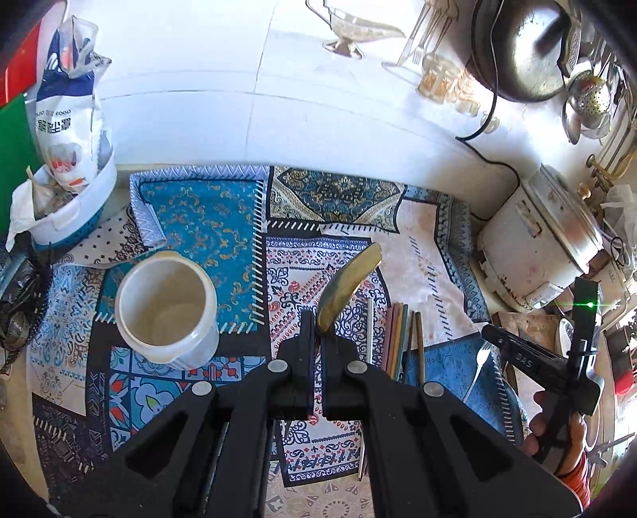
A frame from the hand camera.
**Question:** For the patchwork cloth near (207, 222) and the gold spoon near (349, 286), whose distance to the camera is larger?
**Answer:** the patchwork cloth

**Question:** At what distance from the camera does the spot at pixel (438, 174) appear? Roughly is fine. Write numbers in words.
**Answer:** four hundred five millimetres

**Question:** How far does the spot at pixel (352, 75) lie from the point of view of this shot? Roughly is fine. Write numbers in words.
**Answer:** two hundred fifty-seven millimetres

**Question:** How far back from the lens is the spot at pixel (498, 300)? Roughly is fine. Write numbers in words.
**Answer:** four hundred twenty-one millimetres

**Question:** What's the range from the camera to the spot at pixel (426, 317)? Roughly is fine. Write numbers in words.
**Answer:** three hundred forty-three millimetres

